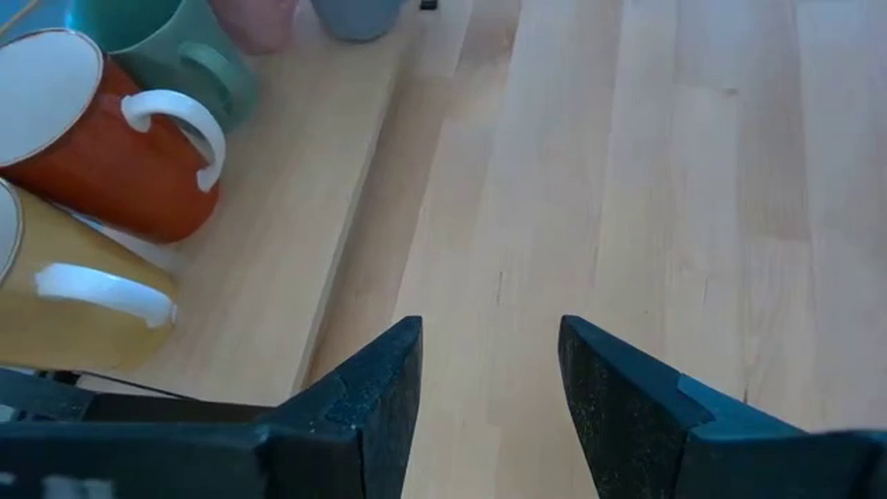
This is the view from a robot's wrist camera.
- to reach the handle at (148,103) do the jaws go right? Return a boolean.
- false
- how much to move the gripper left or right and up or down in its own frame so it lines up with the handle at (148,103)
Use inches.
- left by 6.9 in, then up by 2.0 in
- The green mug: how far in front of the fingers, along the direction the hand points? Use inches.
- around 8.2 in
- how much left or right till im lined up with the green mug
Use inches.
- left by 7.4 in
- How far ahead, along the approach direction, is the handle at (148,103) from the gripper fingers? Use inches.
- around 6.3 in
